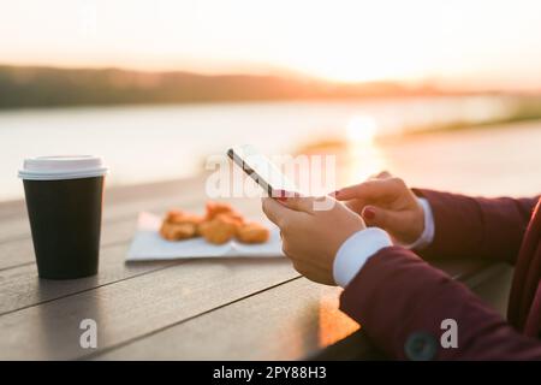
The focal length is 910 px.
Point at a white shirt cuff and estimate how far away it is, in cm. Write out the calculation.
Location: (357, 253)
Endpoints: (334, 280), (381, 230)
Size in pixels = sqrt((381 - 334)**2 + (280 - 230)**2) = 69 px
Actual size ~ 5.9 cm
Distance = focal length * actual size / size in pixels = 910 * 5.9 / 69 = 77.8 cm
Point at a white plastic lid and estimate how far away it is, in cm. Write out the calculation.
Location: (63, 167)
Endpoints: (19, 170), (105, 166)
Size in pixels = sqrt((105 - 19)**2 + (170 - 166)**2) = 86 px
Actual size ~ 8.4 cm
Distance = focal length * actual size / size in pixels = 910 * 8.4 / 86 = 88.9 cm
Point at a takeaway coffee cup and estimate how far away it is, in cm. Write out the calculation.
Location: (65, 213)
Endpoints: (61, 157), (69, 278)
Size in pixels = sqrt((69 - 61)**2 + (278 - 157)**2) = 121 px
Actual size ~ 12.1 cm
Distance = focal length * actual size / size in pixels = 910 * 12.1 / 121 = 91.0 cm
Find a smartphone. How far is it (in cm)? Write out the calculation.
Location: (260, 169)
Endpoints: (232, 147), (296, 190)
Size in pixels = sqrt((296 - 232)**2 + (190 - 147)**2) = 77 px
Actual size ~ 7.4 cm
Distance = focal length * actual size / size in pixels = 910 * 7.4 / 77 = 87.5 cm
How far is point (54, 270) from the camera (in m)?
0.91
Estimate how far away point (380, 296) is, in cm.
74.2
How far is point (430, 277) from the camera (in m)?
0.74
